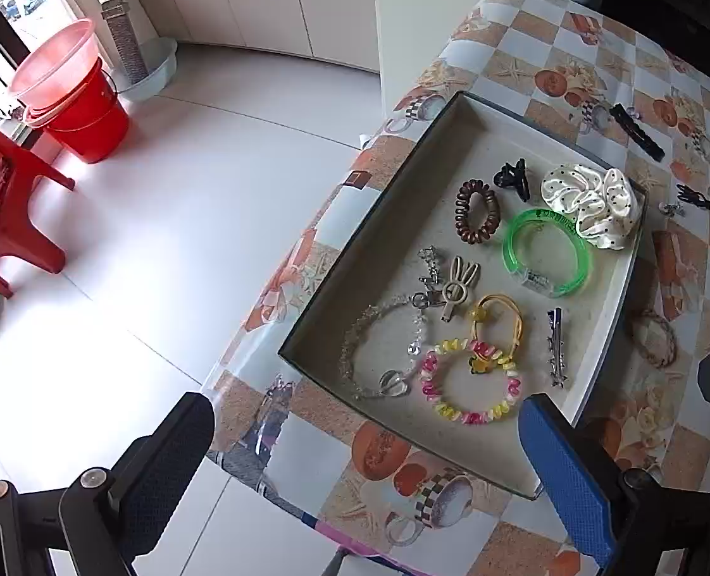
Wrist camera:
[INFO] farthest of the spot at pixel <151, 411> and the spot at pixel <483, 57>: the spot at pixel <151, 411>
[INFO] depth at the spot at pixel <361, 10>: 846 mm
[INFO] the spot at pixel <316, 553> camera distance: 731 mm
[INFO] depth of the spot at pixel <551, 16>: 425 mm
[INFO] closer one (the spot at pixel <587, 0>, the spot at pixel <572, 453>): the spot at pixel <572, 453>
